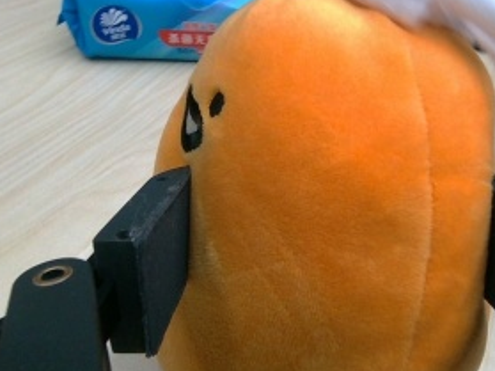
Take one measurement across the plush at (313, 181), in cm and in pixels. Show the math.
Actual span ≈ 5.8 cm
Opposite edges: (192, 181), (490, 181)
Span in pixels = 490 - 192 = 298 px
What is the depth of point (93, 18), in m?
0.277
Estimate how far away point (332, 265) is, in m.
0.064
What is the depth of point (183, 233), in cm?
7.9
